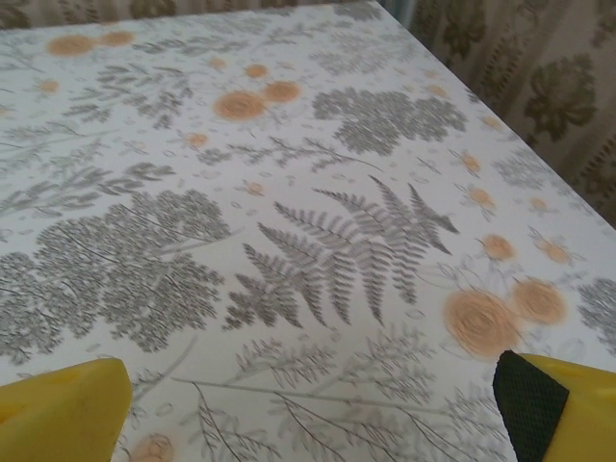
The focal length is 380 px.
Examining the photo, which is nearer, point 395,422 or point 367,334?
point 395,422

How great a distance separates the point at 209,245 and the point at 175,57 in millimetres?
219

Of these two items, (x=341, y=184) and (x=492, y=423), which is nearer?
(x=492, y=423)

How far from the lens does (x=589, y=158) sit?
297 millimetres

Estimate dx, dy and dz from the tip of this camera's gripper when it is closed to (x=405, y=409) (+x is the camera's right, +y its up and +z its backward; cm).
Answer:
(4.3, -4.8, -8.2)

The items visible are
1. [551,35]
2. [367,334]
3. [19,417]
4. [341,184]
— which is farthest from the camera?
[551,35]

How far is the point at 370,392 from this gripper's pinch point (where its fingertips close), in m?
0.099

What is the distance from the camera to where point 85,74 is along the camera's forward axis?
0.318 metres

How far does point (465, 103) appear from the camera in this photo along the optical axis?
1.108 feet

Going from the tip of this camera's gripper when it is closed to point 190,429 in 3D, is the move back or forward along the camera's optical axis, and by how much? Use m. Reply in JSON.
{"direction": "forward", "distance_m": 0.070}

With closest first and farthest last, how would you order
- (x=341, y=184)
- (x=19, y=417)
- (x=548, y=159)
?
(x=19, y=417) → (x=341, y=184) → (x=548, y=159)

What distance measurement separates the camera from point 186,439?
16.1cm

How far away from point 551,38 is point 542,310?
0.232 meters

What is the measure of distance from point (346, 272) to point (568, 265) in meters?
0.143

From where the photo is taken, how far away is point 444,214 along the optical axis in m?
0.253

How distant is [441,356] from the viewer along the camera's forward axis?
7.58 inches

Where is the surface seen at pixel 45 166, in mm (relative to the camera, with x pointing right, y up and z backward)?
(-179, 43, -251)

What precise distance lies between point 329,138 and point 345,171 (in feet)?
0.125

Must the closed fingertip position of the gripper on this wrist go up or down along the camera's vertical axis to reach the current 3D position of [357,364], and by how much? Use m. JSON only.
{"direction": "down", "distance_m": 0.031}

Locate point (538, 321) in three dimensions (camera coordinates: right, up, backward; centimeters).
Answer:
(12.8, -5.1, -20.9)

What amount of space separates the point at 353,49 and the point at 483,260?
0.261 meters

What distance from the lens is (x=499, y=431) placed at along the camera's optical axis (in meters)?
0.172

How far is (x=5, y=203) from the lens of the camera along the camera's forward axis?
0.753 ft

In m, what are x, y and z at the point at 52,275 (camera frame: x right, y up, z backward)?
(-0.141, -0.025, -0.203)

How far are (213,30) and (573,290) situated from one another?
1.270 ft

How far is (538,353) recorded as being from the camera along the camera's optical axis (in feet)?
0.648

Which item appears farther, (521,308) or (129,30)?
(129,30)
